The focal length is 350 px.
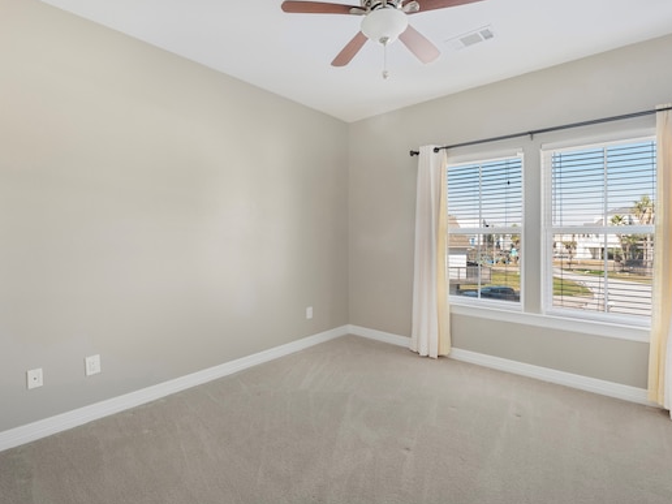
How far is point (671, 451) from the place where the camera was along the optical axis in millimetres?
1988

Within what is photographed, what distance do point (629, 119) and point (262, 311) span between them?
3.55 metres

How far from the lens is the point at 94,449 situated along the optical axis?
2.19 m

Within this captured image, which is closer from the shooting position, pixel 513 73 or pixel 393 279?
pixel 513 73

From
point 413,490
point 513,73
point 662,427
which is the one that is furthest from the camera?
point 513,73

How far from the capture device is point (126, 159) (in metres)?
2.67

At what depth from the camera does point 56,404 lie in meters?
2.41

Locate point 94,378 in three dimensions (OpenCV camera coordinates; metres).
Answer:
(-1.66, 0.87, 2.56)

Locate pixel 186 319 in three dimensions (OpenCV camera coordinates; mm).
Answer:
(-1239, 564, 3049)

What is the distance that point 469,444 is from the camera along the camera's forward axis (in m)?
2.12

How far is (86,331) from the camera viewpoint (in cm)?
251

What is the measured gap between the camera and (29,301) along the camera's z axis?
2297 mm

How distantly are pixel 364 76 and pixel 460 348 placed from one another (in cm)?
279

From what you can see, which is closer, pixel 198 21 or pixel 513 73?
pixel 198 21

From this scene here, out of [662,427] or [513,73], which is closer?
[662,427]

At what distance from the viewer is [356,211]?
445 cm

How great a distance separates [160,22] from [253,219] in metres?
1.68

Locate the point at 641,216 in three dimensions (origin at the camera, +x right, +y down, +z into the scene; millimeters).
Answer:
(2366, -273, 2617)

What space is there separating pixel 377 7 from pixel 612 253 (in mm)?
2576

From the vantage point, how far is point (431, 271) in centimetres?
362

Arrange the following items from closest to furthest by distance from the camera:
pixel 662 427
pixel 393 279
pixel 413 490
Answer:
pixel 413 490 → pixel 662 427 → pixel 393 279

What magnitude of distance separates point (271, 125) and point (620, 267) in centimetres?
338

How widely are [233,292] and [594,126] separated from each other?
3392 mm
